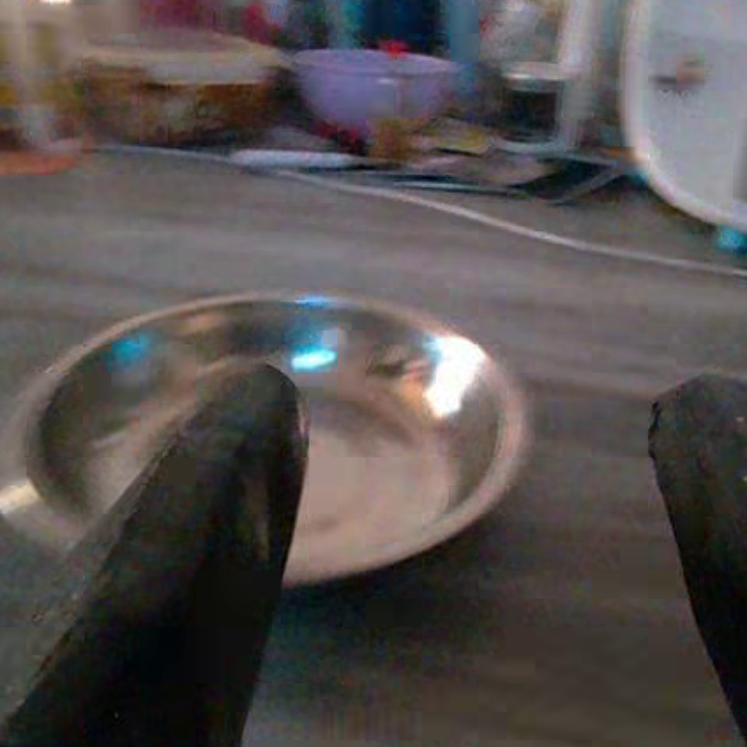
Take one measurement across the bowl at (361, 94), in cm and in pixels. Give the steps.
True size: about 11.7 cm
Edges: (301, 94), (451, 94)
Size in pixels = 451 - 301 = 150 px
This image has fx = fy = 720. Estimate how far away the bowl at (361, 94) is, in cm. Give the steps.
Depth = focal length * true size / size in pixels = 720 * 11.7 / 150 = 56.2 cm
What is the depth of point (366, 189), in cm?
45.4
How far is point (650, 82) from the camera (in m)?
0.421
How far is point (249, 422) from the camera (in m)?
0.080
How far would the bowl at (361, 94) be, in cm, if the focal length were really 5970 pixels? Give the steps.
Depth = focal length * true size / size in pixels = 5970 * 11.7 / 150 = 465.7 cm
